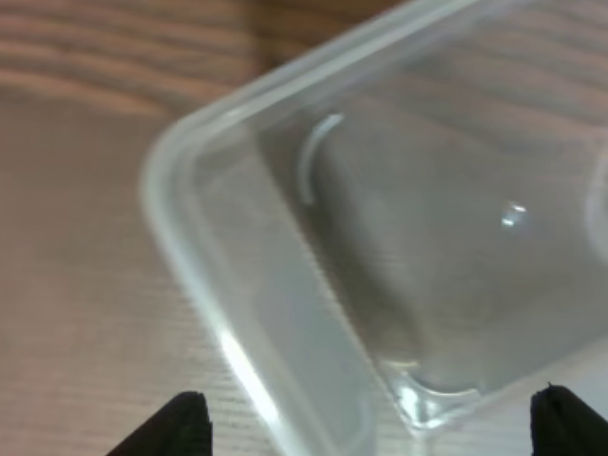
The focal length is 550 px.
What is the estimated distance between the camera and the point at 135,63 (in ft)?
0.740

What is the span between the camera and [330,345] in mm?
249

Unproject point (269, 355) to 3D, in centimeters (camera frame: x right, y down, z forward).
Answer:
(-1.4, 5.7, 25.2)

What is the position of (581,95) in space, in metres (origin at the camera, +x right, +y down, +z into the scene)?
(0.120, -0.058, 0.220)

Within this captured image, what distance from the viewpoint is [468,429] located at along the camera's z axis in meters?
0.259

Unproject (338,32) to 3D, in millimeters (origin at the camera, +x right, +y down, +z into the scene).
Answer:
(14, -78, 219)

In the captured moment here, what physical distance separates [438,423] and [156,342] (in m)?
0.135

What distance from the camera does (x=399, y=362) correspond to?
9.89 inches

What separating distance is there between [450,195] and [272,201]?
0.249 ft

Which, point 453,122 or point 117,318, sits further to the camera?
point 117,318

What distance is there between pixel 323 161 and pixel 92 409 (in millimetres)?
152

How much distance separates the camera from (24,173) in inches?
9.37

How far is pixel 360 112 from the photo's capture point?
0.741ft

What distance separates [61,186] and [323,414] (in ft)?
0.485

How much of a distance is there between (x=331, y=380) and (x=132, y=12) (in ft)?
0.569

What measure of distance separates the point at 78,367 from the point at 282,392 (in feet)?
0.291

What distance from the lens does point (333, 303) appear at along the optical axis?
24.5cm

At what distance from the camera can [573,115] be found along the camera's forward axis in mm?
222

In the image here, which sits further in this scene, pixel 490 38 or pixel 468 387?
pixel 468 387

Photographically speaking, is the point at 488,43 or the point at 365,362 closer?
the point at 488,43

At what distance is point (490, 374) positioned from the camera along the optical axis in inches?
9.91
